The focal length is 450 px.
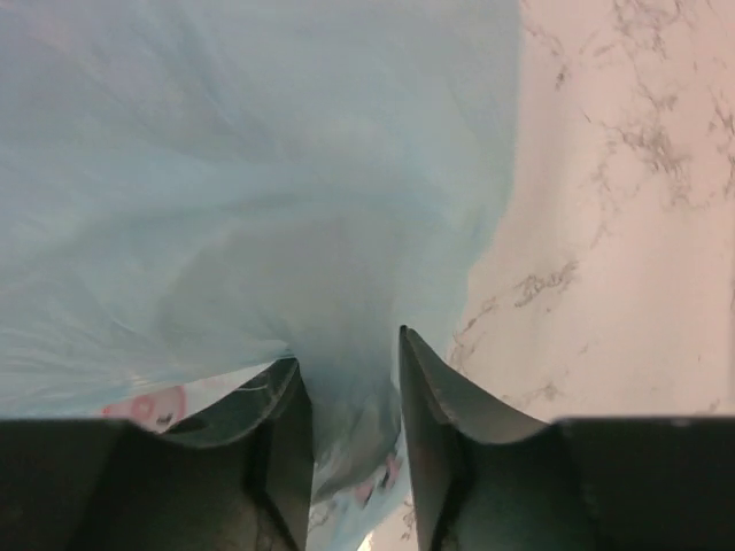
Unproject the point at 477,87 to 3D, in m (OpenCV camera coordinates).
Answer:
(0.056, -0.095, 0.225)

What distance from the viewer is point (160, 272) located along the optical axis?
7.98 inches

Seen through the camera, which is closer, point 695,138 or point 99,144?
point 99,144

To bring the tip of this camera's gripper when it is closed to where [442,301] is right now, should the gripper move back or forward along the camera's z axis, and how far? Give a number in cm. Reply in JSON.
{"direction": "forward", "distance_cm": 7.2}

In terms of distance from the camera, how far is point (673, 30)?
0.788 feet

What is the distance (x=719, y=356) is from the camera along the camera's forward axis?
240 millimetres

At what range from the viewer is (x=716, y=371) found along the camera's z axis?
240mm

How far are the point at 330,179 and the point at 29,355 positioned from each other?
0.15 meters

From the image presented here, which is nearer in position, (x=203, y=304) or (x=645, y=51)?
(x=203, y=304)

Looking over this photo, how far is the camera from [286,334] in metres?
0.21

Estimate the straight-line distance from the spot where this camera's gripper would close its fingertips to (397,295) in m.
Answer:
0.07

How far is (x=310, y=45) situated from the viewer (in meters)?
0.21

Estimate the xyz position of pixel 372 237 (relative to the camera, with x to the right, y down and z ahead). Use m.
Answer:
(0.003, -0.019, 0.217)

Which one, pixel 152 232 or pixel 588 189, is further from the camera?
pixel 588 189

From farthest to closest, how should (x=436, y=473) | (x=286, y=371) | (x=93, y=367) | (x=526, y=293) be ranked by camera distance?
(x=526, y=293)
(x=93, y=367)
(x=286, y=371)
(x=436, y=473)

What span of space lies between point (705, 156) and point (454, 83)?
0.14 metres

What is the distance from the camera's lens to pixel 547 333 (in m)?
0.23

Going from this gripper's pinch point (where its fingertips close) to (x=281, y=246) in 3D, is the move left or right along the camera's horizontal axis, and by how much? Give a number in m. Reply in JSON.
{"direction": "left", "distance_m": 0.037}

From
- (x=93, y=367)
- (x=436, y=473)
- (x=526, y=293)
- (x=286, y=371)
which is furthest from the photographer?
(x=526, y=293)

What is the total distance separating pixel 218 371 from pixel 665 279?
0.23 meters

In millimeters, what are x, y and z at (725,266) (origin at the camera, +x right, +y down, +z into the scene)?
(196, -5, 242)

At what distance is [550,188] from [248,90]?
6.19 inches

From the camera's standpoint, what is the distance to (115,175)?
7.90 inches

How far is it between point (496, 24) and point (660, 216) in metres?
0.13

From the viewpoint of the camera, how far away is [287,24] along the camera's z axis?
0.700 feet

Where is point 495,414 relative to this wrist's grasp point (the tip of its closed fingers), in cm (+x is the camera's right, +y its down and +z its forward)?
(2.5, 0.3, -7.1)

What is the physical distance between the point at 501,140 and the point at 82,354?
22.2 centimetres
